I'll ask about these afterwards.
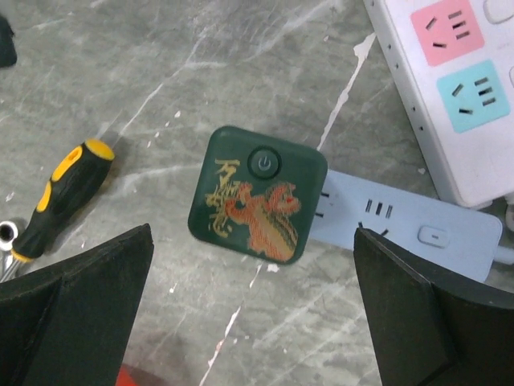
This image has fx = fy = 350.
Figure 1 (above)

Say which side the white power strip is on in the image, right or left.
right
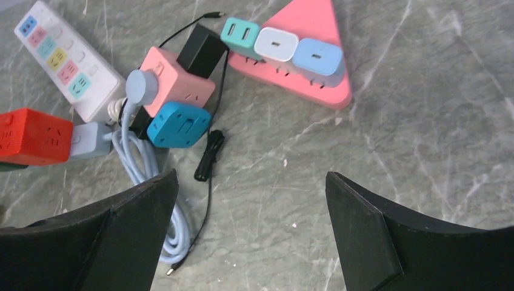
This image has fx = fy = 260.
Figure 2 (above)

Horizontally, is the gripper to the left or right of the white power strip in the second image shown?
right
